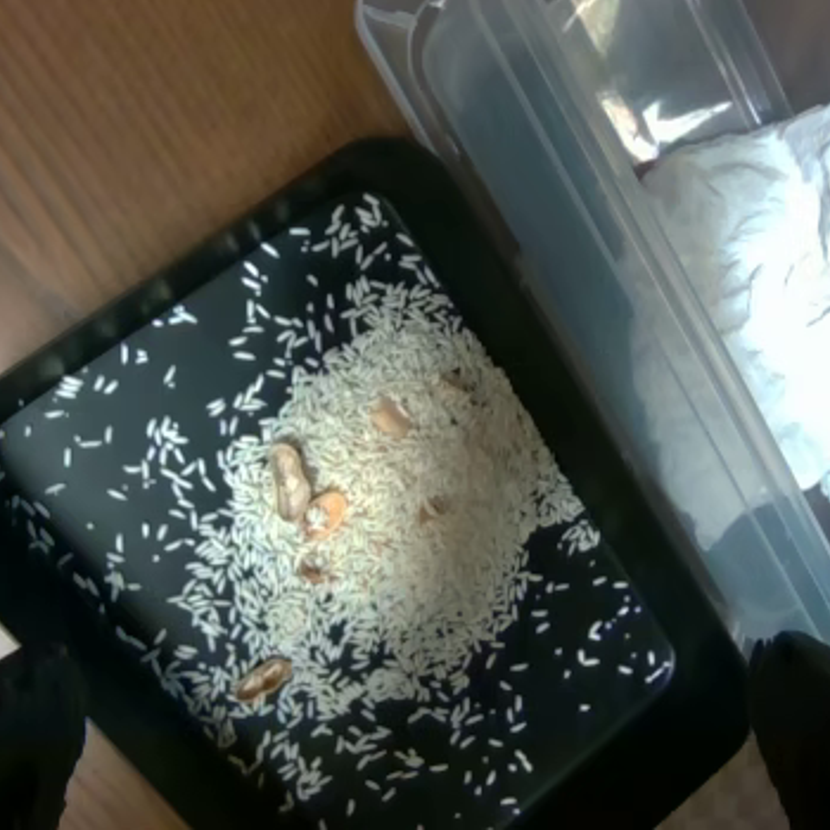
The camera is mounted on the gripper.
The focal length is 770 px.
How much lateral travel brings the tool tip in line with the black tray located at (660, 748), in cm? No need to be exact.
11 cm to the right
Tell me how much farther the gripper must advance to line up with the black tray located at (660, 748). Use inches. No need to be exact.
6 in
